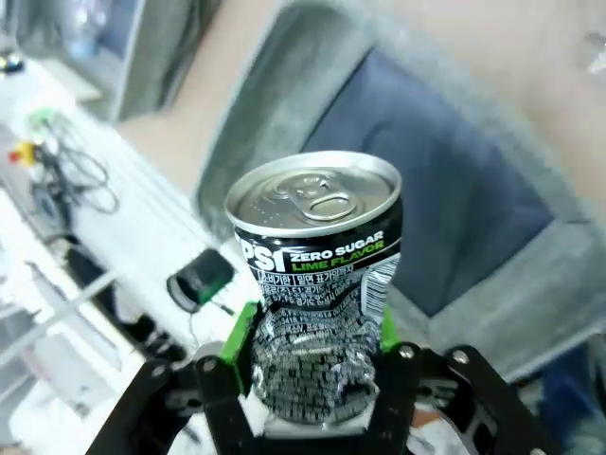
farthest of the point at [361, 270] and the point at [537, 432]	the point at [361, 270]
the point at [222, 16] to the point at [47, 229] straight line	88.7 centimetres
the point at [47, 229] z distance from camera	80.5 centimetres
the point at [570, 236] observed depth	23.0 centimetres
the point at [222, 16] rearward offset from the point at [316, 207]	16.2 centimetres
range to the point at [579, 171]	21.1 centimetres
